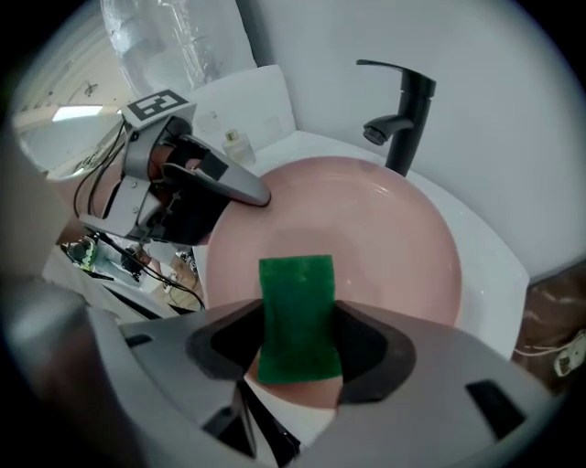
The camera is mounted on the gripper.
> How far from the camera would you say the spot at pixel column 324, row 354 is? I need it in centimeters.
Approximately 8.0 centimeters.
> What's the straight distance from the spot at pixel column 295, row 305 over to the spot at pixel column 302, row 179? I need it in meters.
They're about 0.140 meters apart.
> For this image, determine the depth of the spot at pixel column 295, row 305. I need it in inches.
Roughly 3.6 inches.
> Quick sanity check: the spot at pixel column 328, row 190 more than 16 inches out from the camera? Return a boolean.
False
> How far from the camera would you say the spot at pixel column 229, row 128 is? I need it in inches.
Maybe 12.4 inches.
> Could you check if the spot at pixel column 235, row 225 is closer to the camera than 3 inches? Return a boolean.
False
